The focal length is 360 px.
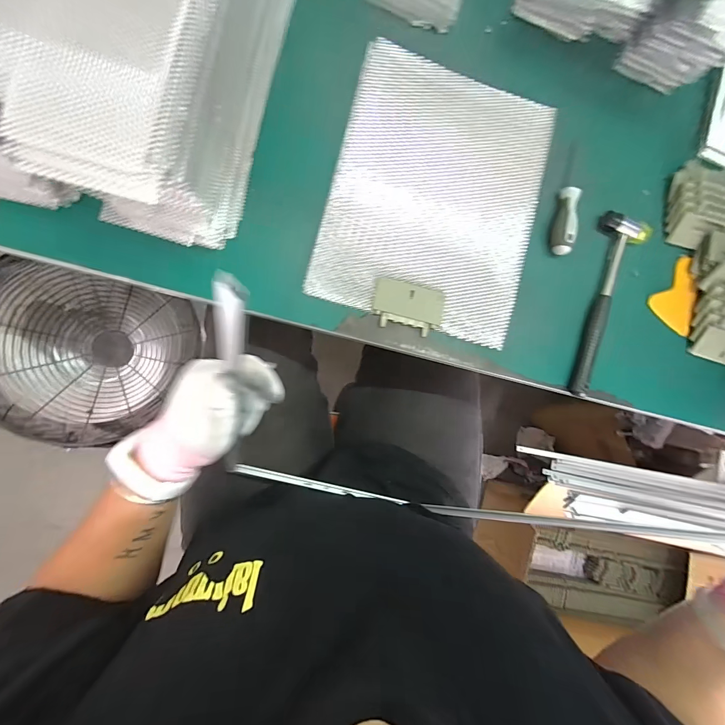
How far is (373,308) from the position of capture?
0.42m

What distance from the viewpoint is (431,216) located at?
1.422 ft

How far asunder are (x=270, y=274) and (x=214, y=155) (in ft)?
0.75

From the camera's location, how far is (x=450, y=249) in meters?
0.43

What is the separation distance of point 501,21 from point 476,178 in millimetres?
218

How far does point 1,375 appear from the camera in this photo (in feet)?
2.21

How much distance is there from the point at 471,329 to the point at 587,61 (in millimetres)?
419

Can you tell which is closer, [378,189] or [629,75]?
[378,189]

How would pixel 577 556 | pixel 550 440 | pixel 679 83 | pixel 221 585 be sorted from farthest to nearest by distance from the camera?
pixel 550 440 → pixel 577 556 → pixel 679 83 → pixel 221 585

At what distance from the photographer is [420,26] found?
444 millimetres

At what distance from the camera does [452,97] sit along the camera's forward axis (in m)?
0.45

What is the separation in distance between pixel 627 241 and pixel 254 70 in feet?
1.62

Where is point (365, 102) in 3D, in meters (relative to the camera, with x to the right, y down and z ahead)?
(0.004, -0.312, 0.426)

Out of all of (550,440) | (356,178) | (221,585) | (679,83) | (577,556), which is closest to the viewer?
(221,585)

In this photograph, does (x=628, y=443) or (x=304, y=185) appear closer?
(x=304, y=185)

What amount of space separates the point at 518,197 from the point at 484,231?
65 mm

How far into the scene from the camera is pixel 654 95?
497mm

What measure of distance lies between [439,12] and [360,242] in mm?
302

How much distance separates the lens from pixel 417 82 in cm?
44.1

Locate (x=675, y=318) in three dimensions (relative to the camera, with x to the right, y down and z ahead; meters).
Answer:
(0.431, -0.061, 0.490)

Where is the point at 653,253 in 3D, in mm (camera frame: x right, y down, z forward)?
(393, -148, 480)

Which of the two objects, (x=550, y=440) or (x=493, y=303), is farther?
(x=550, y=440)

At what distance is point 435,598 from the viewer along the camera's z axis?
10.00 inches
